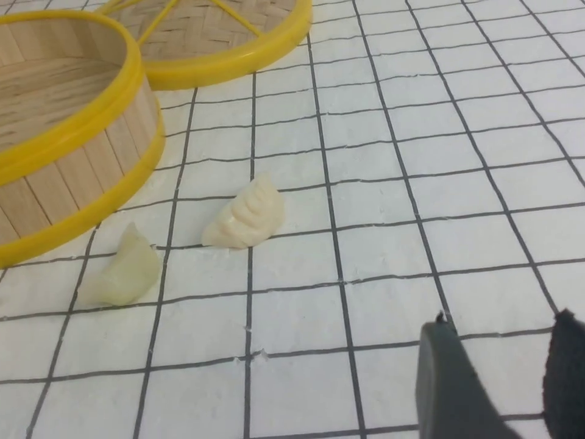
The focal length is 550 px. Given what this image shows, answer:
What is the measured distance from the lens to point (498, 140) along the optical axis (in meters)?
0.342

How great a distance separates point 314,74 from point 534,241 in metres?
0.225

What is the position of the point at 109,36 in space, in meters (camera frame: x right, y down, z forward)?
(-0.133, -0.133, 0.405)

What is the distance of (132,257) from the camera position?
0.940 ft

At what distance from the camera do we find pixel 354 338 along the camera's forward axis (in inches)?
9.99

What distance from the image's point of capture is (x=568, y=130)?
337 millimetres

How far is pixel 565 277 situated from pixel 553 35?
24.1cm

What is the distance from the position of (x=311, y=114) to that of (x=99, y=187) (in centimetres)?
15.4

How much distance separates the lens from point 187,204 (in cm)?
34.0

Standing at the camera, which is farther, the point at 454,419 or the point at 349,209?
the point at 349,209

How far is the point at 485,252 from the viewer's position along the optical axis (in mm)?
279

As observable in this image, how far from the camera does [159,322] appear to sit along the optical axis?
27.6 centimetres

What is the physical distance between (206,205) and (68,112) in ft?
0.425

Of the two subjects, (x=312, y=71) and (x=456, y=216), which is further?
(x=312, y=71)

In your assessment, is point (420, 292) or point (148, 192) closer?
point (420, 292)

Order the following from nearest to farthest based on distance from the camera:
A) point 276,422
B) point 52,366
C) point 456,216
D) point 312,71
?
point 276,422 < point 52,366 < point 456,216 < point 312,71

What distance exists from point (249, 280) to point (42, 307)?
11.1 cm

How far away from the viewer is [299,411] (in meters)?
0.231

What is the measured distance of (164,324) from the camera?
27.4 cm

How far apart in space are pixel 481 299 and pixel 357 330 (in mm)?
60

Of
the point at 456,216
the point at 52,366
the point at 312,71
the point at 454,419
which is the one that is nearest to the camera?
the point at 454,419

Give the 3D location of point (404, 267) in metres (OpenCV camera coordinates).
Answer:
(0.057, 0.025, 0.280)

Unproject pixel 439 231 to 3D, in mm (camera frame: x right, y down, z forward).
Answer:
(78, 6, 294)
